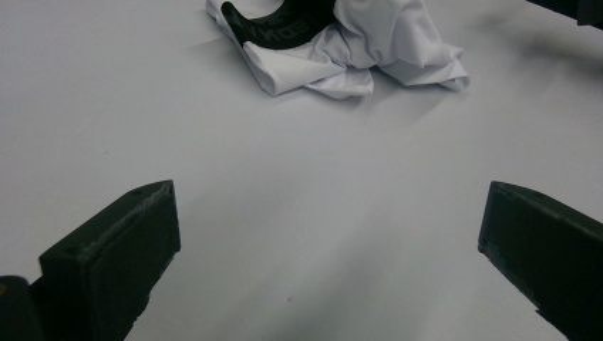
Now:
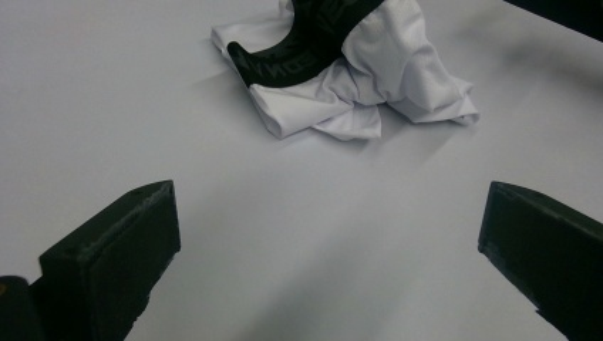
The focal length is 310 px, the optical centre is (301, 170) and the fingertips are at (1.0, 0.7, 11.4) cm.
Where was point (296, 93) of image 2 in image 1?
[290, 54]
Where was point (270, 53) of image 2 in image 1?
[264, 20]
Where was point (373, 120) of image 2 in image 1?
[365, 80]
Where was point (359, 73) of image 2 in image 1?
[350, 34]
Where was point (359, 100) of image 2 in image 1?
[351, 61]
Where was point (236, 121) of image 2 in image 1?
[231, 80]
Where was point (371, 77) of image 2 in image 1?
[363, 38]
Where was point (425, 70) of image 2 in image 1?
[415, 25]
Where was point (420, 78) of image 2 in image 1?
[410, 34]
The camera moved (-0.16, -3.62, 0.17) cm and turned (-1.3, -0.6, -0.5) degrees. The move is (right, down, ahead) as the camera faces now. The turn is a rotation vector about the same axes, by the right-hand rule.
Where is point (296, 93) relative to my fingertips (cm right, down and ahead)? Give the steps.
Same point in image 1: (290, 54)
Lens distortion: small
Corrected for the turn = (290, 54) rotated by (1.3, 0.6, 0.5) degrees = (294, 46)
Parallax in y = 46 - 93 = -47 px
Pixels from centre = 46 - 170 = -124 px
Depth = (focal length · move down - pixels from centre · move ahead) / parallax = (310 · (-3.62) - (-124) · 0.17) / (-47) = (-1122.2 - (-21.08)) / (-47) = -1101.12 / (-47) = 23.4 cm
Right of the camera = (x - centre x) · depth / focal length = (296 - 301) · 23.4 / 310 = -0.4 cm
Down from the camera = (y - centre y) · depth / focal length = (93 - 170) · 23.4 / 310 = -5.8 cm
Offset = (right, down, depth) - fingertips = (-0.4, -5.8, 23.4) - (1.0, 0.7, 11.4) = (-1.4, -6.5, 12.0) cm
If I closed now, would that point be between the fingertips? no
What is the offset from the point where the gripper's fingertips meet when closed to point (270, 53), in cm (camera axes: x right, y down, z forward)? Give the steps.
Same point in image 1: (264, 20)
Lens distortion: small
Corrected for the turn = (264, 20) rotated by (1.3, 0.6, 0.5) degrees = (268, 11)
Parallax in y = 11 - 53 = -42 px
Pixels from centre = 11 - 170 = -159 px
Depth = (focal length · move down - pixels from centre · move ahead) / parallax = (310 · (-3.62) - (-159) · 0.17) / (-42) = (-1122.2 - (-27.03)) / (-42) = -1095.17 / (-42) = 26.1 cm
Right of the camera = (x - centre x) · depth / focal length = (270 - 301) · 26.1 / 310 = -2.6 cm
Down from the camera = (y - centre y) · depth / focal length = (53 - 170) · 26.1 / 310 = -9.9 cm
Offset = (right, down, depth) - fingertips = (-2.6, -9.9, 26.1) - (1.0, 0.7, 11.4) = (-3.6, -10.6, 14.7) cm
If I closed now, would that point be between the fingertips? no
